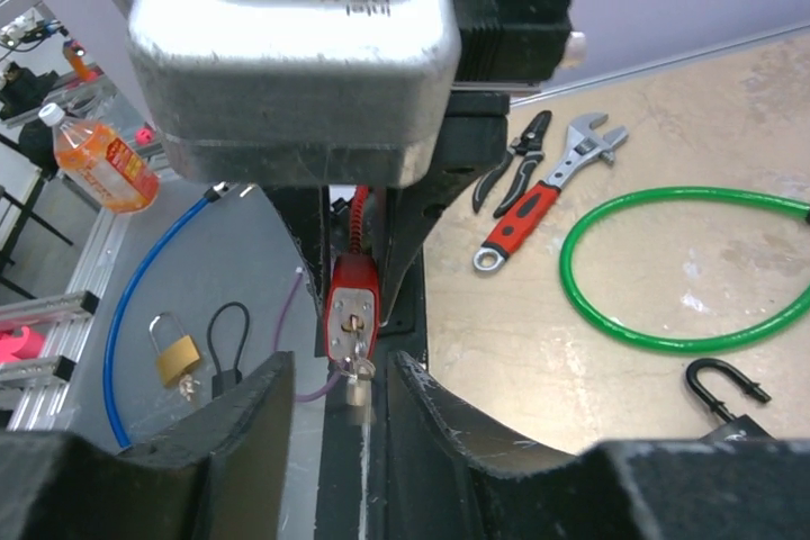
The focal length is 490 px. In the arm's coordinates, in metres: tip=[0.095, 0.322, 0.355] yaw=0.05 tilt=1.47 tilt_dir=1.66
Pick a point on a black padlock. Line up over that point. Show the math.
Black padlock: at (741, 422)
Going straight down, the gripper lands at: (490, 538)
Offset right in the picture: about 0.200 m
Offset up in the picture: about 0.062 m
Picture right, in the arm's axes = (cos(yaw), sin(yaw)) = (cos(0.05), sin(0.05)) = (0.999, 0.050)
Picture up, in the arm's axes = (-sin(yaw), cos(yaw)) = (-0.050, 0.999)
Move = offset right * picture right + offset up * picture up = 0.200 * (0.999, 0.050) + 0.062 * (-0.050, 0.999) = (0.197, 0.072) m
New position = tip + move = (0.095, 0.322) + (0.197, 0.072) = (0.292, 0.394) m
Length of the move = sqrt(0.197^2 + 0.072^2) = 0.210 m
Lined up before moving (within 0.02 m)? 0.210 >= 0.02, so no
